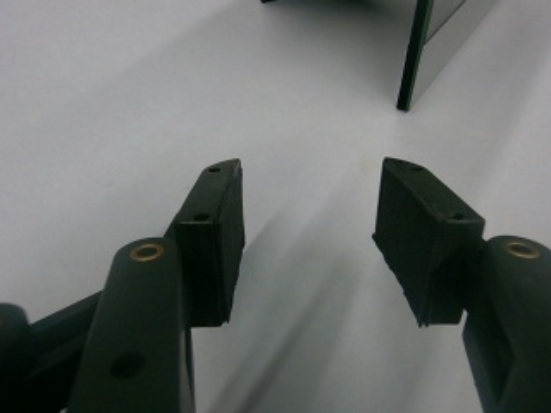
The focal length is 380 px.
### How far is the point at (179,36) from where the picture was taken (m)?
Approximately 0.167 meters.

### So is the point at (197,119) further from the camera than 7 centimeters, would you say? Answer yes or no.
Yes

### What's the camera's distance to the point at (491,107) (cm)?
It's roughly 16.4 centimeters from the lens.

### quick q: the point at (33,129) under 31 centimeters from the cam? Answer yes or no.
Yes

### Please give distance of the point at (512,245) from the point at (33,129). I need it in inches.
About 5.9 inches, straight-line.

